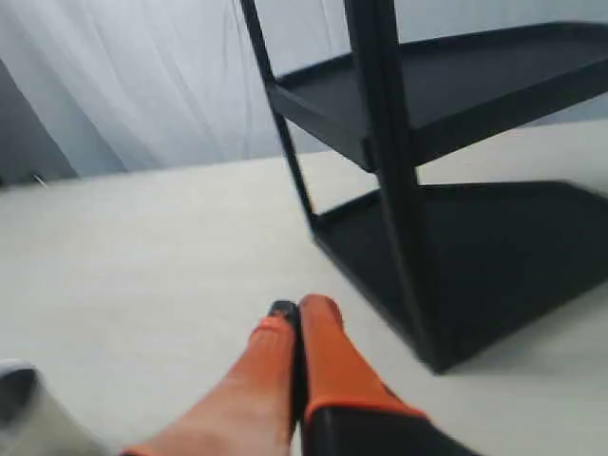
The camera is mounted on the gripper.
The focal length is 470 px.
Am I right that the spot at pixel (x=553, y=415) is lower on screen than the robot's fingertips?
Yes.
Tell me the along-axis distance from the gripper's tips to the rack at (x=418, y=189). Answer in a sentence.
In the pointing direction, the distance still to close between the jaws and the rack at (x=418, y=189) is 152 millimetres.
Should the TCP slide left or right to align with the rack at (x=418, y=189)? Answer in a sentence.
For alignment with the rack at (x=418, y=189), the direction of travel is right.
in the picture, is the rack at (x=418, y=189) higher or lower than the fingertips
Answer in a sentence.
In the picture, the rack at (x=418, y=189) appears higher than the fingertips.
